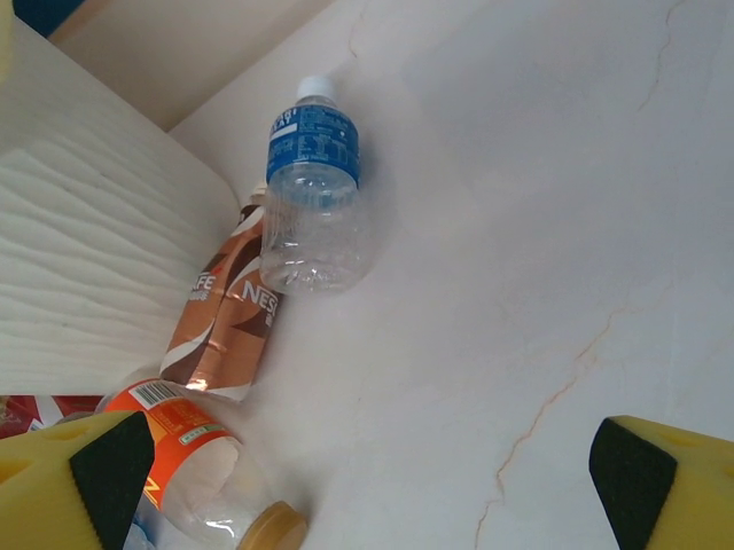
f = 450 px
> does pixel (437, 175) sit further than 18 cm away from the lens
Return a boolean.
true
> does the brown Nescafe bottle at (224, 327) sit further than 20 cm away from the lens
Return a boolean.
true
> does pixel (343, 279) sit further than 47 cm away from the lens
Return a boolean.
false
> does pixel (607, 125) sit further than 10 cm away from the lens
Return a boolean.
true
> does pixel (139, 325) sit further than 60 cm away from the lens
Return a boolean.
false
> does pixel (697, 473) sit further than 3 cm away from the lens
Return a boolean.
true
